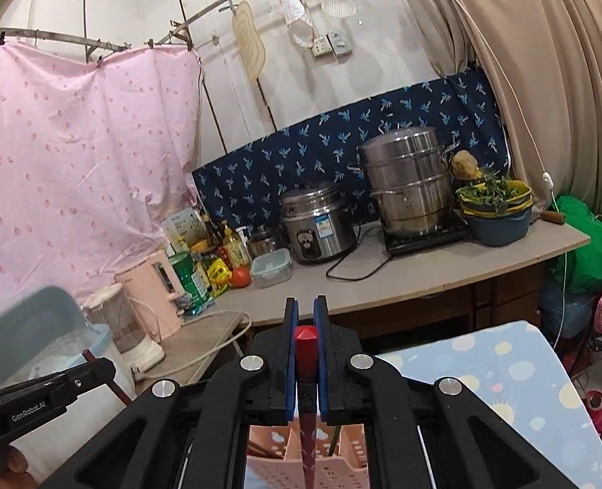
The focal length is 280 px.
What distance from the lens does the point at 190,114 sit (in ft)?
4.052

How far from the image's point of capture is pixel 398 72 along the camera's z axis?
107.2 centimetres

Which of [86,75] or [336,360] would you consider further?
[86,75]

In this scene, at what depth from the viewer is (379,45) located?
1.043 meters

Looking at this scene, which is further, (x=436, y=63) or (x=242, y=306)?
(x=436, y=63)

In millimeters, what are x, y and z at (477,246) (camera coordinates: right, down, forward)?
(525, 9, 735)

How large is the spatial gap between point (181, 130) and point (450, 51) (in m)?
1.277

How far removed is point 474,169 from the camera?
0.831 meters

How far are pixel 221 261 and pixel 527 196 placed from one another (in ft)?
3.664

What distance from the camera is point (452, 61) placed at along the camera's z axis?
0.912m

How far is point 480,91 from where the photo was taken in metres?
0.873

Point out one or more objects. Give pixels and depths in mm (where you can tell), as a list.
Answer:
- basket (341, 477): 237 mm
- bright red chopstick (307, 411)

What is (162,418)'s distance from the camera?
5.3 centimetres

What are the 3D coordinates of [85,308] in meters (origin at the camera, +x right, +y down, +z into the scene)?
(-0.558, 0.169, 0.572)

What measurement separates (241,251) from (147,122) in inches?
28.15

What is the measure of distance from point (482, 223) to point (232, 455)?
0.832 m

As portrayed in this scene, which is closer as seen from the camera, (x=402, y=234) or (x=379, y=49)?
(x=402, y=234)

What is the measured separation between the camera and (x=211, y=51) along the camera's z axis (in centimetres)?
118.8
